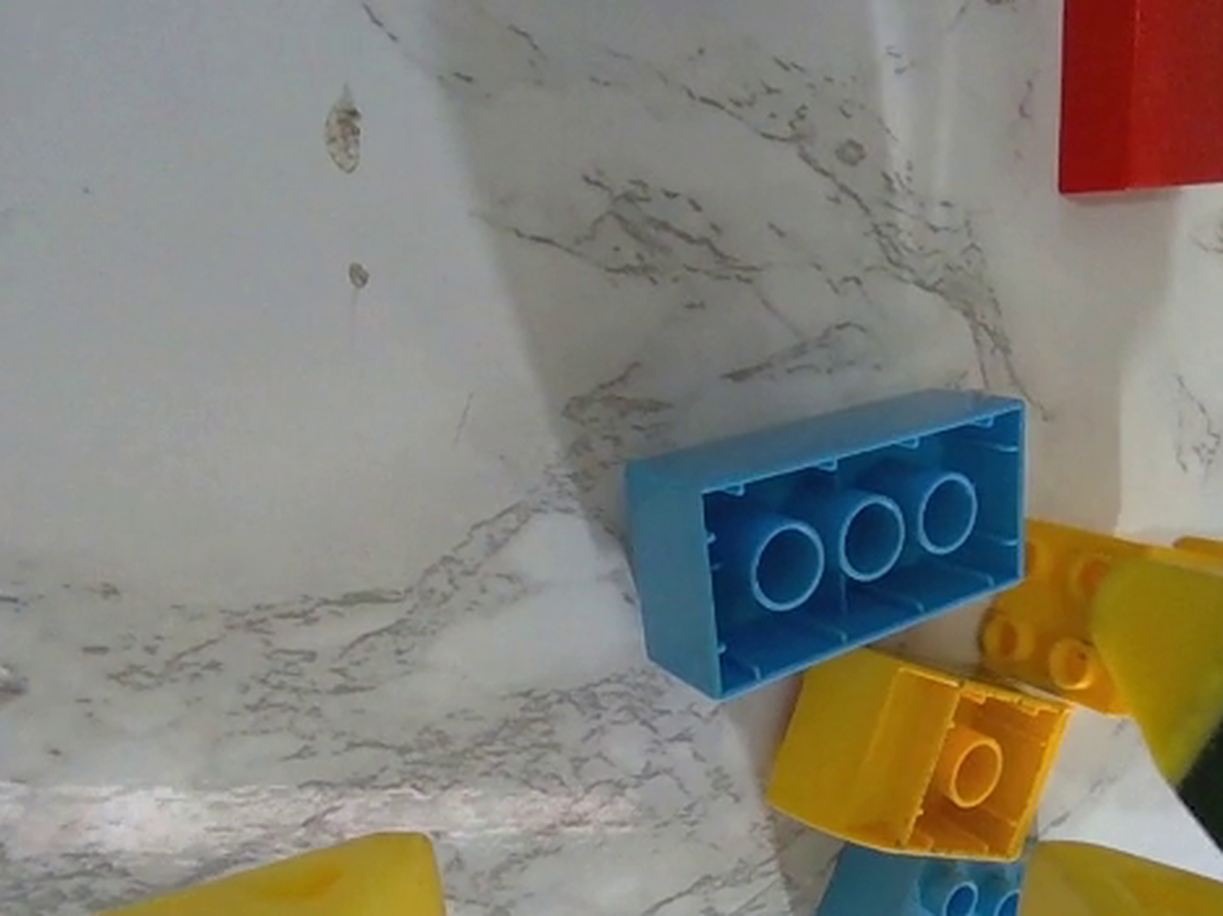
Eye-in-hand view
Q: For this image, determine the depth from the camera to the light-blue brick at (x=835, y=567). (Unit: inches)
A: 6.0 inches.
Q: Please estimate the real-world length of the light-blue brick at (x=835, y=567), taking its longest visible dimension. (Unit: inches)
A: 2.6 inches.
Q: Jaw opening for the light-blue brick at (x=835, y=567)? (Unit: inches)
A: 1.4 inches.
